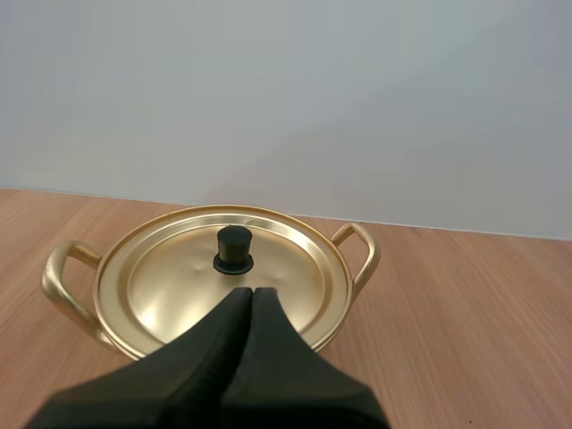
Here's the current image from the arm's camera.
Ranking the point at column 370, row 365 and the point at column 333, row 335 by distance from the camera, which comes out farther? Tell me briefly.
Answer:
The point at column 370, row 365, I'd say.
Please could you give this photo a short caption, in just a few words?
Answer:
Lidded golden pot on a table
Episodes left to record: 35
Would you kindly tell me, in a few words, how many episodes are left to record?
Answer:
35 episodes
Can you tell if the point at column 143, row 133 is more than 60 cm away from the camera? Answer yes or no.
Answer:
no
Please tell me the depth of the matt black plastic-looking knob seen at column 234, row 249 as seen from the camera. Tell me briefly.
Answer:
Somewhere near 22.4 cm.
What's the difference between how far the point at column 81, row 357 is and how far the round gold-coloured metal pot seen at column 54, row 279 is from the camera? Tell me briefly.
Answer:
Around 6.0 cm, I think.
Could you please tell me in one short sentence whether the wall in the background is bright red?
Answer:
No, the wall is a pale grey-blue.
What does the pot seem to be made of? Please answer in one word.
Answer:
Metal
